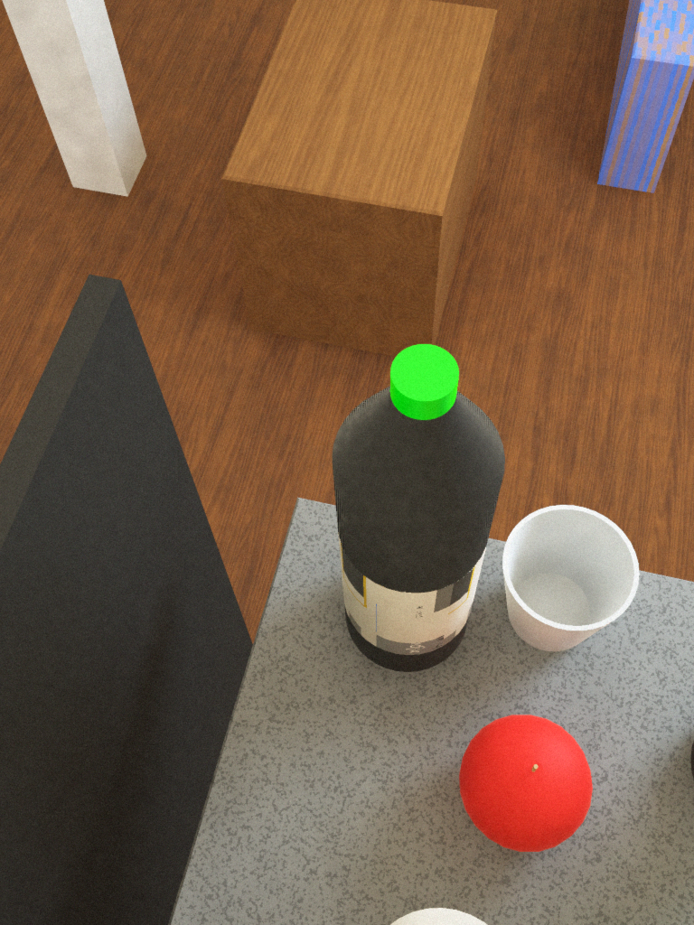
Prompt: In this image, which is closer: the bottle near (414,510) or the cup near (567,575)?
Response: The bottle.

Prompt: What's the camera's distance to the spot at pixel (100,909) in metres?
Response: About 0.79 m.

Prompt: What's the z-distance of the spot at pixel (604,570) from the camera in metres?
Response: About 0.67 m.

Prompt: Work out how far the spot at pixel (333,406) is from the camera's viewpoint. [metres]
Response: About 1.75 m.

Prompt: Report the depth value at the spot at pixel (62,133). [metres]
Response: About 1.88 m.

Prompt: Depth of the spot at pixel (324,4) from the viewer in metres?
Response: About 1.67 m.

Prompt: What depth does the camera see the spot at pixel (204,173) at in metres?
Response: About 2.02 m.

